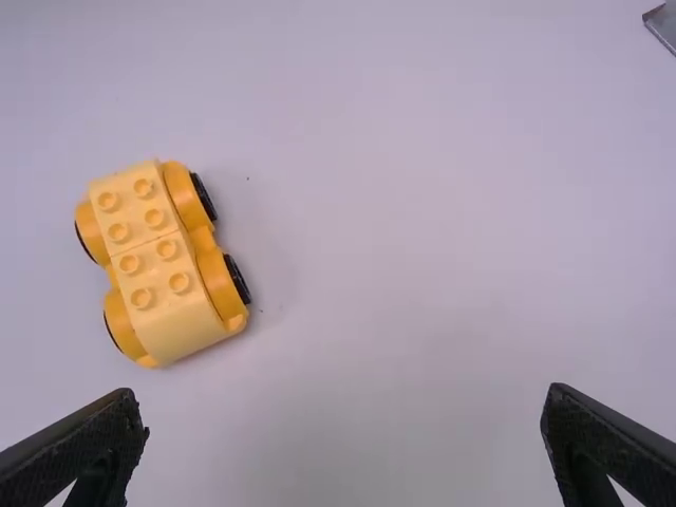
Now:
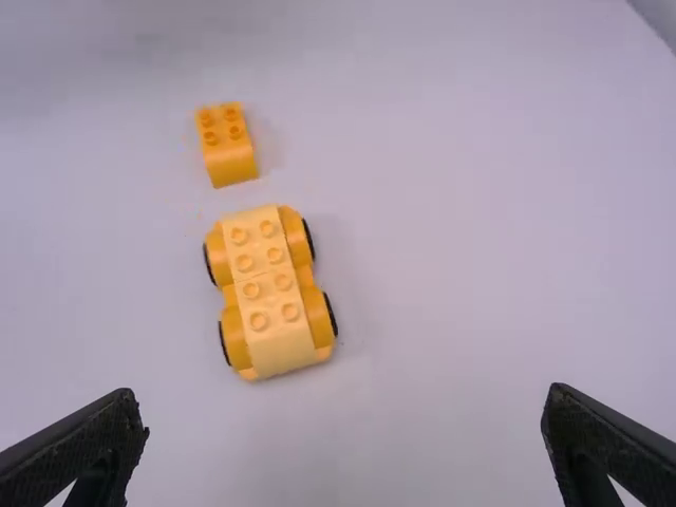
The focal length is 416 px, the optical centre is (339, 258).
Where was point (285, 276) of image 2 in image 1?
[170, 242]
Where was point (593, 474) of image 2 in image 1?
on the gripper
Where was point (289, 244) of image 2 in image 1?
[176, 204]
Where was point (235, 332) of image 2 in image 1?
[119, 316]
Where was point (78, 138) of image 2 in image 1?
out of view
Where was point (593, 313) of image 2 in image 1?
[532, 239]
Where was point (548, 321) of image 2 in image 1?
[486, 254]
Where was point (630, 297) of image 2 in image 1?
[569, 216]
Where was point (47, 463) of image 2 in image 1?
on the gripper
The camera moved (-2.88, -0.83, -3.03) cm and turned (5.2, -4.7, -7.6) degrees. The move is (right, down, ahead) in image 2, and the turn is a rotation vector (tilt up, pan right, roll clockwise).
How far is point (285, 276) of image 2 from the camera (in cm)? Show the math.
In image 1: (170, 242)
Lens distortion: small
With the camera's turn undone = (170, 242) rotated by (-5.2, 4.7, 7.6) degrees = (210, 260)
Disparity in x = 210 - 285 = -75 px
Pixels from centre = 210 - 339 = -129 px
Depth = (focal length · move right - pixels from centre · move ahead) / disparity = (416 · (-2.88) - (-129) · (-3.03)) / (-75) = (-1198.08 - 390.87) / (-75) = -1588.95 / (-75) = 21.2 cm
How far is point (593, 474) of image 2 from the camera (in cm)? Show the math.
In image 1: it moves with the camera, so can't triangulate
Depth ≈ 8.1 cm
